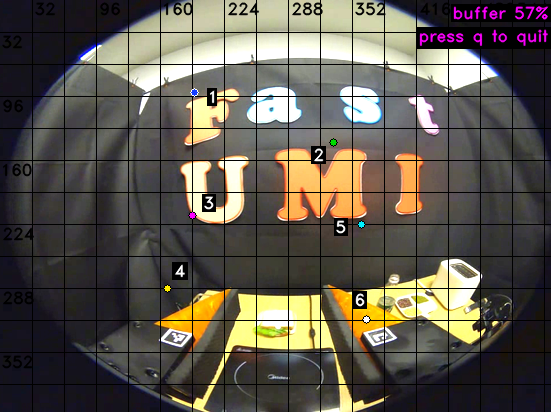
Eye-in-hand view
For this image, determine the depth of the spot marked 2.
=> 65.2 cm or so.
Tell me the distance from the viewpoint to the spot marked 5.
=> Maybe 67.7 cm.
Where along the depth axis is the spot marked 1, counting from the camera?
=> 69.5 cm or so.
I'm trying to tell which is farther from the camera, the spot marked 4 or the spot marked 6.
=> That's the spot marked 4.
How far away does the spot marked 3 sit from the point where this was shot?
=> About 76.9 cm.
